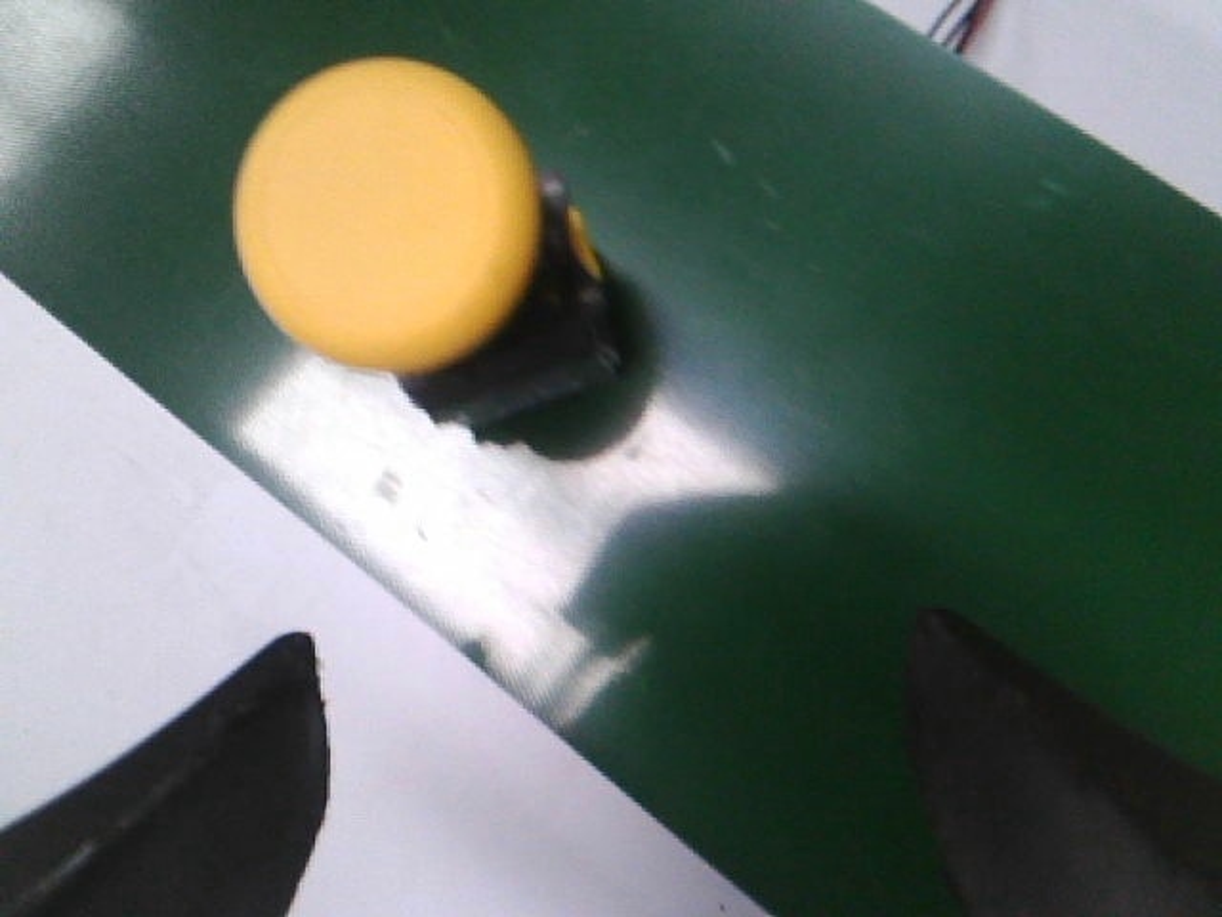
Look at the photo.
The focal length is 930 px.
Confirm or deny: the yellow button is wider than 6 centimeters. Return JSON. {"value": false}
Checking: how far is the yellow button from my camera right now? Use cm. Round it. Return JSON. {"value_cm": 9}
